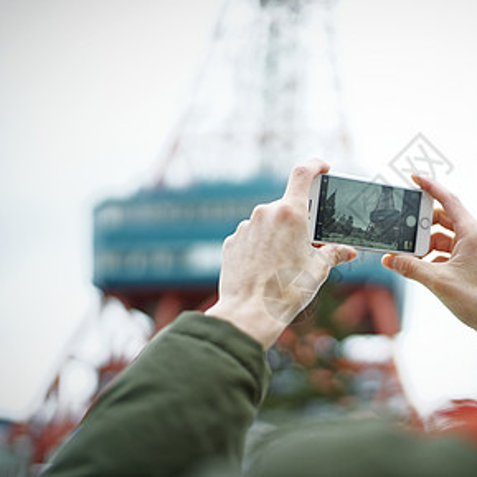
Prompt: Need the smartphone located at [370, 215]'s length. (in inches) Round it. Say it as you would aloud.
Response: Five inches.

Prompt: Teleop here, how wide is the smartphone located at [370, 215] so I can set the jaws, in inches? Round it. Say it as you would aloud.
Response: Three inches.

